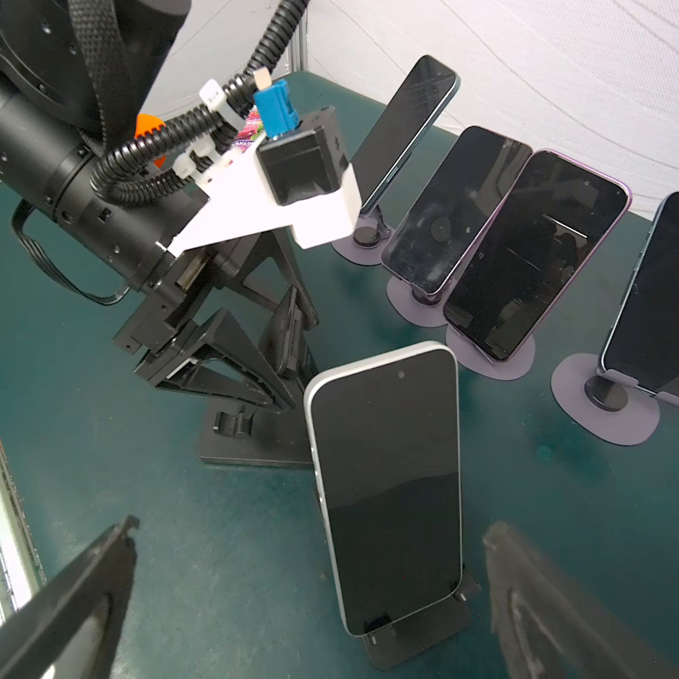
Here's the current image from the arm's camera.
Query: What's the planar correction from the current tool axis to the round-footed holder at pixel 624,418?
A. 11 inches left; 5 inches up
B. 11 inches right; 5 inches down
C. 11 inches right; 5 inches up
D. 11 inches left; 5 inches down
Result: B.
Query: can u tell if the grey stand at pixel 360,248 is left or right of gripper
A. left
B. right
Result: B.
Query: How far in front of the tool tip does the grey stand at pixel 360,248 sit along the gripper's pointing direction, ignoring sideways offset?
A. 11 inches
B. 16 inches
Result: B.
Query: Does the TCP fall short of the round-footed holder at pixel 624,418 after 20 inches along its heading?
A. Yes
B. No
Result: B.
